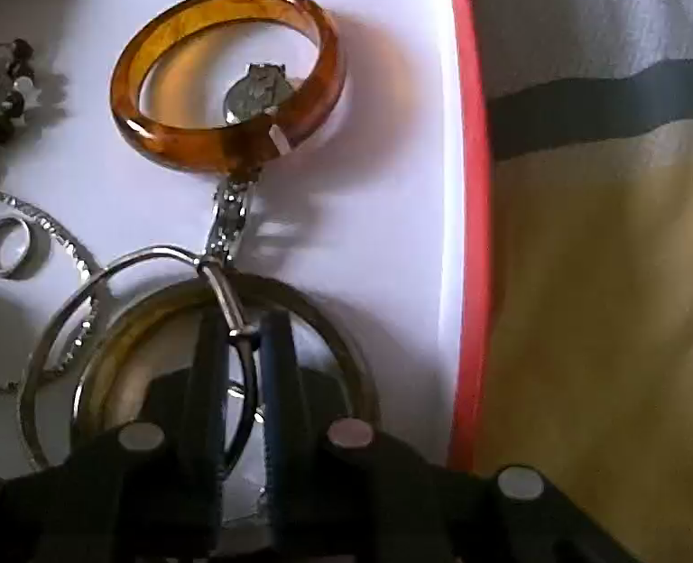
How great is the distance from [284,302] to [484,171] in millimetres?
56

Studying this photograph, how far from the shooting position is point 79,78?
0.171 metres

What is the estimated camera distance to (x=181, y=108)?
164 mm

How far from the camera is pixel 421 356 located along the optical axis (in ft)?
0.441

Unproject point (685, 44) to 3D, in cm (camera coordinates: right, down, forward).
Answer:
(12.9, -7.7, 16.3)

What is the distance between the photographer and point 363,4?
0.178 meters

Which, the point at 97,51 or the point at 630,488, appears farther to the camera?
the point at 97,51

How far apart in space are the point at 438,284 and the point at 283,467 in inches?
3.02

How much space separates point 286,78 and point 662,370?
138 mm

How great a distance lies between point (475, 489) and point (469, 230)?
0.179ft

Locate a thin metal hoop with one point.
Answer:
(62, 343)

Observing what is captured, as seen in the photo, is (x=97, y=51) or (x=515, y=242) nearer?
(x=515, y=242)

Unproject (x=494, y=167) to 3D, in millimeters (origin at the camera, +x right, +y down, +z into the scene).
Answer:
(42, -31, 151)

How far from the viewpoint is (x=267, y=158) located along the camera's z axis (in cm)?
14.8

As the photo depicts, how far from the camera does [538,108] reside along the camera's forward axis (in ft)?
0.517

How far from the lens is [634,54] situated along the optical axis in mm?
163

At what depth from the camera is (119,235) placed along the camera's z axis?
0.488ft

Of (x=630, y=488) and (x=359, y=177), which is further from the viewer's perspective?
(x=359, y=177)
